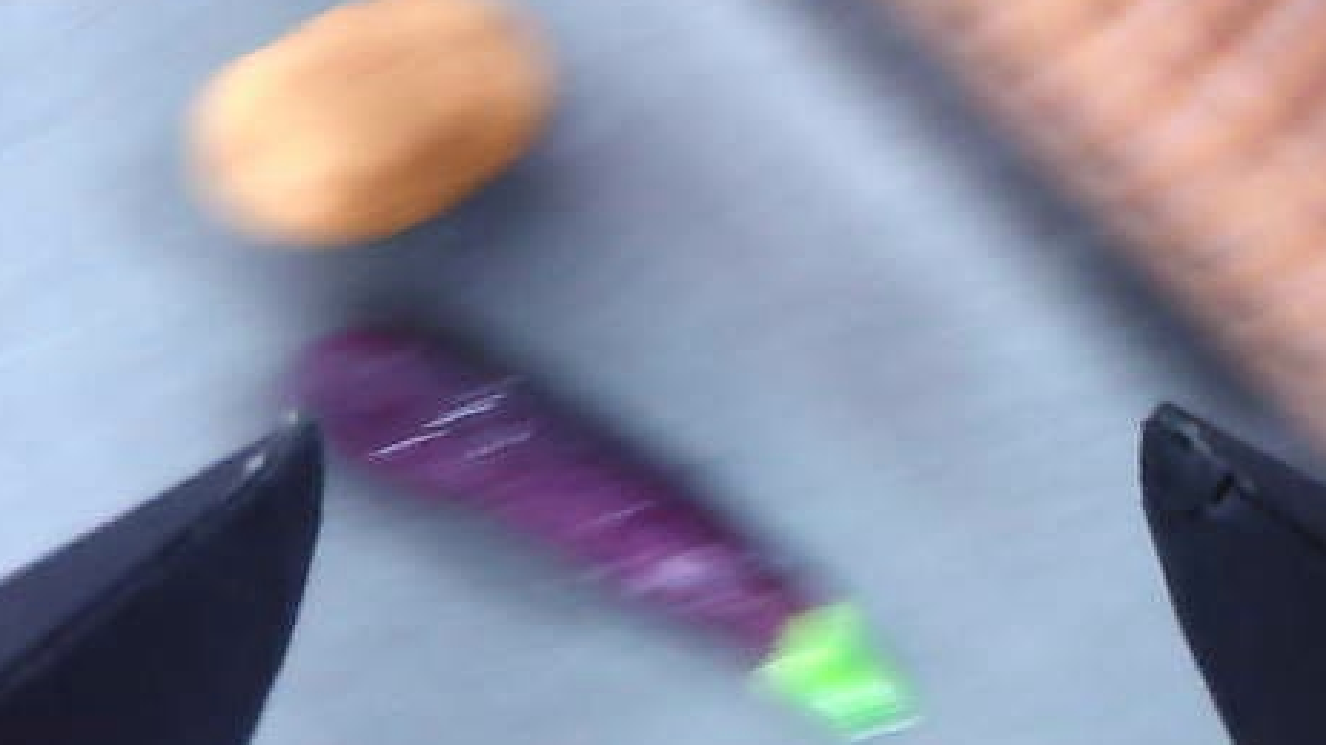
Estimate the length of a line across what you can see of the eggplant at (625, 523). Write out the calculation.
Physical size ≈ 17.2 cm
Opposite edges: (310, 349), (902, 677)
Size in pixels = sqrt((902 - 310)^2 + (677 - 349)^2) = 677 px
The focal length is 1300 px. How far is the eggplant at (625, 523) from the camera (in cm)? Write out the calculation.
Depth = focal length * physical size / size in pixels = 1300 * 17.2 / 677 = 33.0 cm
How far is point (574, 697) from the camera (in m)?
0.332
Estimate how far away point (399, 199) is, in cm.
35.0
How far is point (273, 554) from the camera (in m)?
0.100
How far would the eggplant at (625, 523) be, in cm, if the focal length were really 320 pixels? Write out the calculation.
Depth = focal length * physical size / size in pixels = 320 * 17.2 / 677 = 8.1 cm
